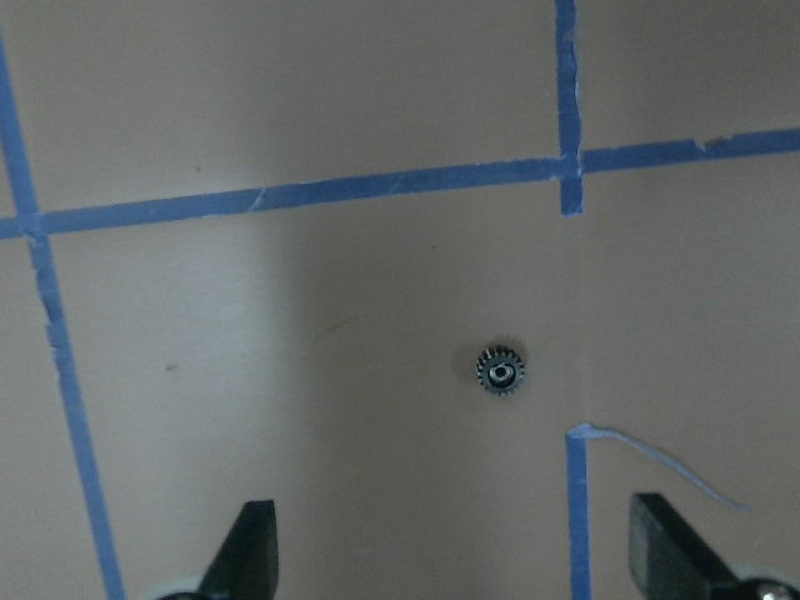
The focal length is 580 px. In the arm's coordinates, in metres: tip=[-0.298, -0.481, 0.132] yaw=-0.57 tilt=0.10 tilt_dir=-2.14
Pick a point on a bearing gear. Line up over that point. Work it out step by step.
Bearing gear: pixel (498, 369)
Going straight down, the gripper lands at: (431, 372)
Error right in the picture ≈ 0.031 m
Error up in the picture ≈ 0.002 m
Picture right, in the arm's axes = (cos(yaw), sin(yaw)) = (cos(-0.57), sin(-0.57)) = (0.842, -0.540)
Picture up, in the arm's axes = (-sin(yaw), cos(yaw)) = (0.540, 0.842)
Move = error right × picture right + error up × picture up = 0.031 × (0.842, -0.540) + 0.002 × (0.540, 0.842) = (0.027, -0.015) m
New position = tip + move = (-0.298, -0.481) + (0.027, -0.015) = (-0.271, -0.496) m
Distance to move = √(0.027² + (-0.015)²) = 0.031 m
Lined up already (within 0.02 m)? 0.031 ≥ 0.02, so no
